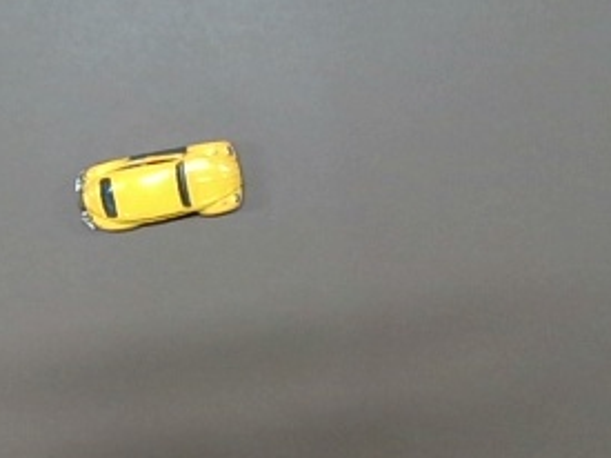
**length the car please
I need it in centimeters.**
10.9 centimeters

**Is the car more than 7 centimeters wide, edge to edge? True or false?**
false

**For this image, determine the depth of the car. I need it in centimeters.**
55.5 centimeters

